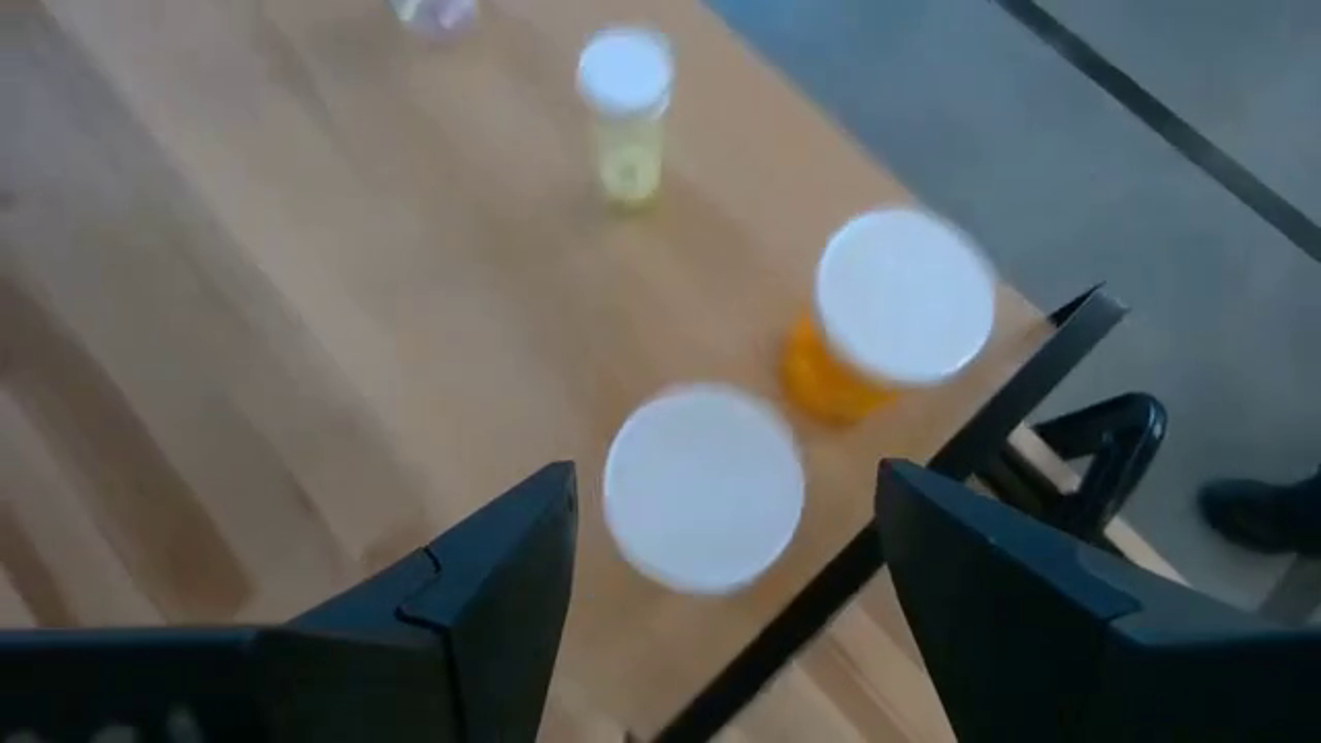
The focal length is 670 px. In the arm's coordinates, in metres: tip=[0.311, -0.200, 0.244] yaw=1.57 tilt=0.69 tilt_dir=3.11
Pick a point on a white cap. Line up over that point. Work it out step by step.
White cap: at (704, 467)
Spot straight below the gripper: (719, 514)
Gap right in the picture ≈ -0.003 m
Gap up in the picture ≈ 0.010 m
Picture right, in the arm's axes = (cos(yaw), sin(yaw)) = (cos(1.57), sin(1.57)) = (0.001, 1.000)
Picture up, in the arm's axes = (-sin(yaw), cos(yaw)) = (-1.000, 0.001)
Move = gap right * picture right + gap up * picture up = -0.003 * (0.001, 1.000) + 0.010 * (-1.000, 0.001) = (-0.010, -0.003) m
Goal = tip + move = (0.311, -0.200) + (-0.010, -0.003) = (0.301, -0.203) m
Distance to move = sqrt((-0.010)^2 + (-0.003)^2) = 0.010 m
Lined up before moving (within 0.02 m)? 0.010 < 0.02, so yes
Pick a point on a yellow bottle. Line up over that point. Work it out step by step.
Yellow bottle: at (626, 65)
Spot straight below the gripper: (719, 514)
Gap right in the picture ≈ -0.023 m
Gap up in the picture ≈ 0.121 m
Picture right, in the arm's axes = (cos(yaw), sin(yaw)) = (cos(1.57), sin(1.57)) = (0.001, 1.000)
Picture up, in the arm's axes = (-sin(yaw), cos(yaw)) = (-1.000, 0.001)
Move = gap right * picture right + gap up * picture up = -0.023 * (0.001, 1.000) + 0.121 * (-1.000, 0.001) = (-0.121, -0.023) m
Goal = tip + move = (0.311, -0.200) + (-0.121, -0.023) = (0.190, -0.223) m
Distance to move = sqrt((-0.121)^2 + (-0.023)^2) = 0.123 m
Lined up before moving (within 0.02 m)? 0.123 >= 0.02, so no
